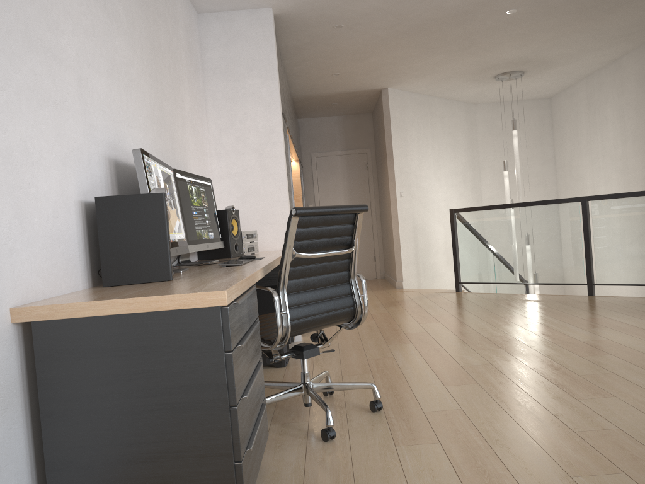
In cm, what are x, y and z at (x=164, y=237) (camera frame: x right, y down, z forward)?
(-58, -2, 206)

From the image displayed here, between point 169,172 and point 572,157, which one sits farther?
point 572,157

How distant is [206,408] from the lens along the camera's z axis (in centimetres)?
153

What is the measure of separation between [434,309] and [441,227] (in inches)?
114

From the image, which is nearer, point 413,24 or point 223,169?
point 223,169

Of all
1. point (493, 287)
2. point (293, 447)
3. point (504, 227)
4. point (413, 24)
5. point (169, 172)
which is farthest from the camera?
point (493, 287)

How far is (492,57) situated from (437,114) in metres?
1.88

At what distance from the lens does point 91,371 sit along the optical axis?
153 centimetres

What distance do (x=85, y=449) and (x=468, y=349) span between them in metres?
2.78

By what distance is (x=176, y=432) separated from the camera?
1.54 metres

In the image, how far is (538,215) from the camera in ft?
19.6

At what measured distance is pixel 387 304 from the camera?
6.22 metres

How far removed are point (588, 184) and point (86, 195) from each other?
24.9 feet

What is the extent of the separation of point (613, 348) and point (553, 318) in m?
1.11

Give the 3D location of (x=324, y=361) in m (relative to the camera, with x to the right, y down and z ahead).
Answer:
(0.01, 0.81, 3.78)

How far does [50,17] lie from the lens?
75.2 inches

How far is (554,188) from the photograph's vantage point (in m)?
9.08

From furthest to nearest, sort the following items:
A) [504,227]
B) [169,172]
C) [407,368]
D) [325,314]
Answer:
[504,227] → [407,368] → [169,172] → [325,314]

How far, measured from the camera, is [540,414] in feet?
8.06

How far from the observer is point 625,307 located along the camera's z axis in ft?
15.8

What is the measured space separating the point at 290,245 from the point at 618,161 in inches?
248

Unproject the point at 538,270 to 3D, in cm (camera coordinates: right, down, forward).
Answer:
(232, 31, 602)

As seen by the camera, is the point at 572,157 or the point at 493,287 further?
the point at 572,157
